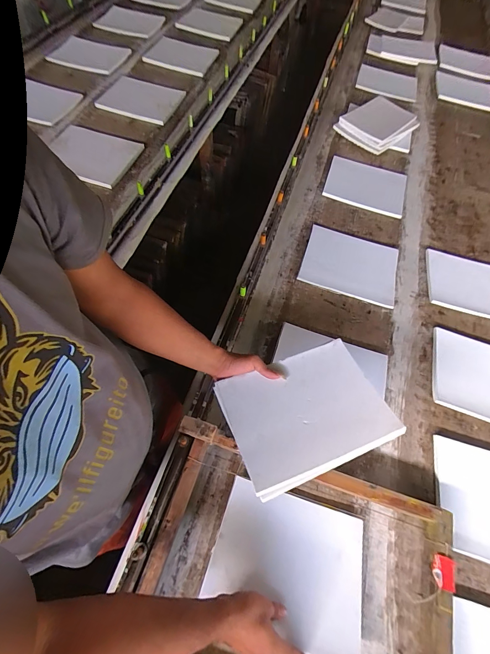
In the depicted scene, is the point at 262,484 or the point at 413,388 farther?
the point at 413,388

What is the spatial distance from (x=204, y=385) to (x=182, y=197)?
42.75 inches

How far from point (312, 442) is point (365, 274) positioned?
54.0 centimetres

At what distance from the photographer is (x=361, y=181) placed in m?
1.012

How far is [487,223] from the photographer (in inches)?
39.78

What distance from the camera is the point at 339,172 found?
1.029 meters

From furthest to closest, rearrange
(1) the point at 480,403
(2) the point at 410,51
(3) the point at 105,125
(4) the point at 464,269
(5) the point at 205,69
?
(2) the point at 410,51, (5) the point at 205,69, (3) the point at 105,125, (4) the point at 464,269, (1) the point at 480,403

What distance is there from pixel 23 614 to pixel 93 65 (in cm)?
152.4

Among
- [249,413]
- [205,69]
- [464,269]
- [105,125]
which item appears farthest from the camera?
[205,69]

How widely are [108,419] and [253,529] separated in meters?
0.368

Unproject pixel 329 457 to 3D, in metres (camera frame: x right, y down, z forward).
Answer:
(0.138, 0.214, 0.509)

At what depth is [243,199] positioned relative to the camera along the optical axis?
1.522 metres

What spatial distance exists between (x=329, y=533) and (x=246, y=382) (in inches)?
12.62

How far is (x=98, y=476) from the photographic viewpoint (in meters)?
0.390

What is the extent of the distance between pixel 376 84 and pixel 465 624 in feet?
5.779

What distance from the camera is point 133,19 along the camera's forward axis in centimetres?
126.4

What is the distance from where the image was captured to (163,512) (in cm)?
55.9

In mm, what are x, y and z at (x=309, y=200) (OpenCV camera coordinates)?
(209, -408, 1001)

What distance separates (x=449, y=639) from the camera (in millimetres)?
492

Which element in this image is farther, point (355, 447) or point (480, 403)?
point (480, 403)

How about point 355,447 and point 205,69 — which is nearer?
point 355,447

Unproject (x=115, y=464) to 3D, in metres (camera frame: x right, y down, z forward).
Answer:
(-0.175, 0.186, 0.421)

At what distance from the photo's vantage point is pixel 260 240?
2.811 ft
